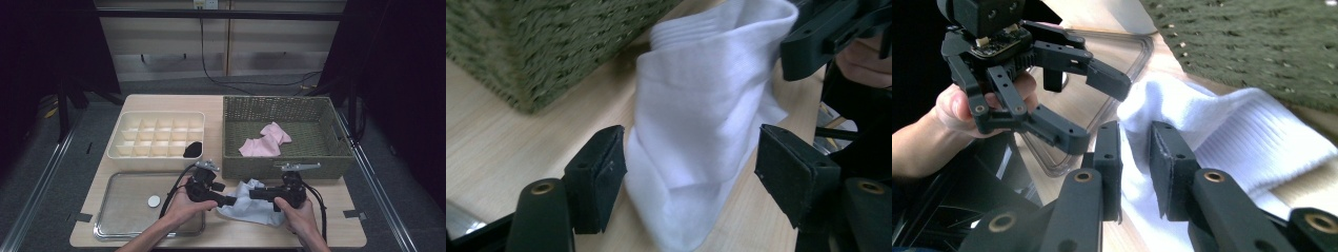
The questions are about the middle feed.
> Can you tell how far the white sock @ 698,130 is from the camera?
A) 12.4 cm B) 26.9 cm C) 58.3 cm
A
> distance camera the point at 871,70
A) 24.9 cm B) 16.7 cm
B
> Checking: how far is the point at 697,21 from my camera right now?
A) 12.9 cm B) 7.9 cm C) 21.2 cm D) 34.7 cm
A
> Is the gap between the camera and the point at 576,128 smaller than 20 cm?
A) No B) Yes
B
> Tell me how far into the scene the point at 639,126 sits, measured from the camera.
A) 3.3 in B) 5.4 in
B
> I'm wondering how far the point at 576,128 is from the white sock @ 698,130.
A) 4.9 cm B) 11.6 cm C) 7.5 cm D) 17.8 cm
C
